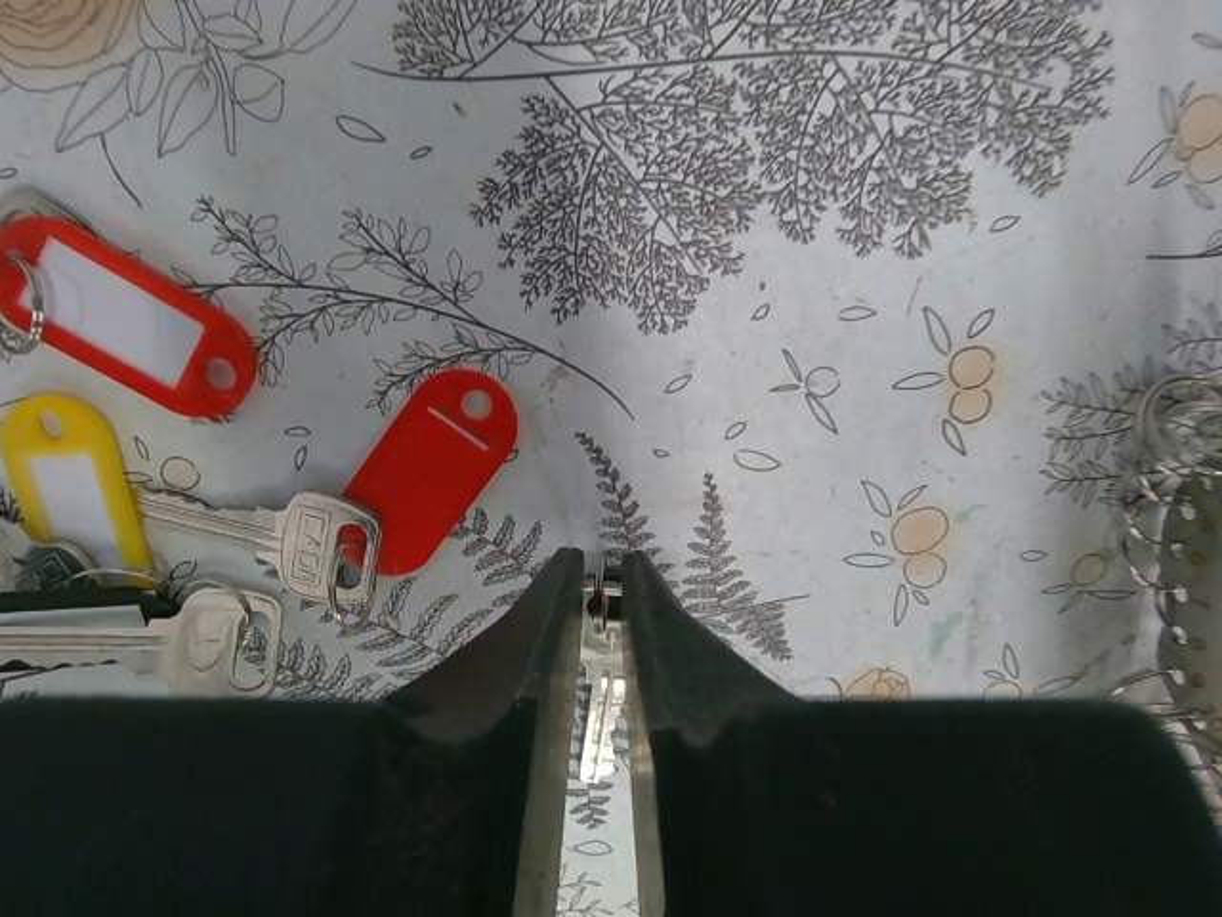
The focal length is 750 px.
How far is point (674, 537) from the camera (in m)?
0.159
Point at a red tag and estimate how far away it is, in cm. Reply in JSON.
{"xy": [451, 438], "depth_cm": 14.8}
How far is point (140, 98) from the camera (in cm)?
12.8
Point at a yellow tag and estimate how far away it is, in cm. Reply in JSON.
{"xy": [62, 453], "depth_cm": 14.3}
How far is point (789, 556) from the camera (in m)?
0.162
